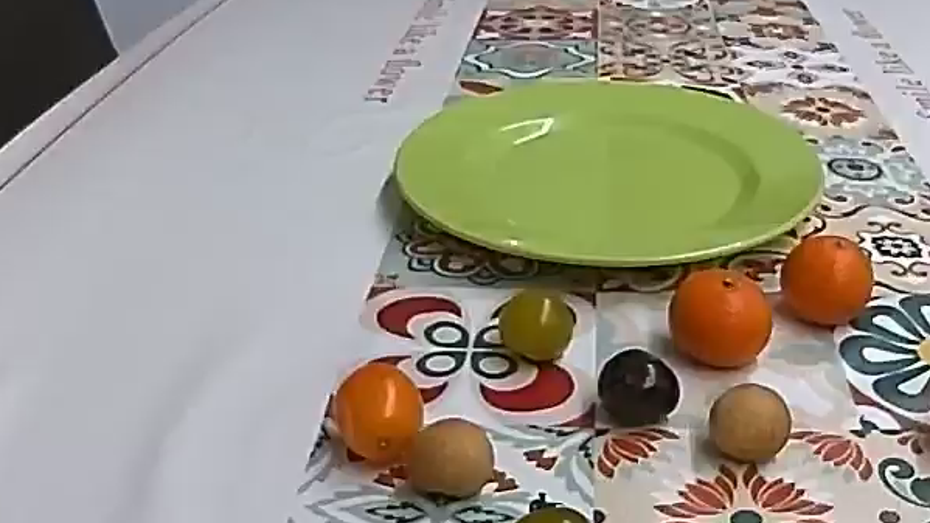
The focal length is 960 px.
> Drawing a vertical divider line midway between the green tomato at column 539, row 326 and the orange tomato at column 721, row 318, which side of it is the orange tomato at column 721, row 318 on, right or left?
right
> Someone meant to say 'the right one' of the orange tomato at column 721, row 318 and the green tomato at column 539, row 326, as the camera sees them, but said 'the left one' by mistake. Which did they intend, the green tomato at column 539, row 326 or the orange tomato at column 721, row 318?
the orange tomato
